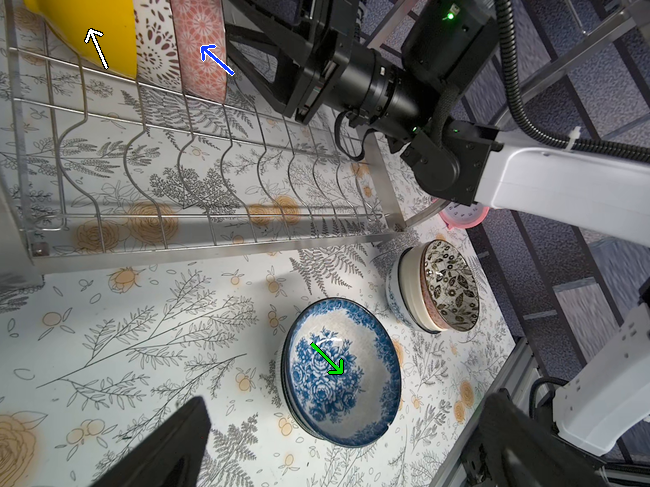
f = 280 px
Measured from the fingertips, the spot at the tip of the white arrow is 0.28 metres away.
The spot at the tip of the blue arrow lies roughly 0.27 metres from the fingertips.
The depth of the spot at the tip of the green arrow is 0.29 metres.
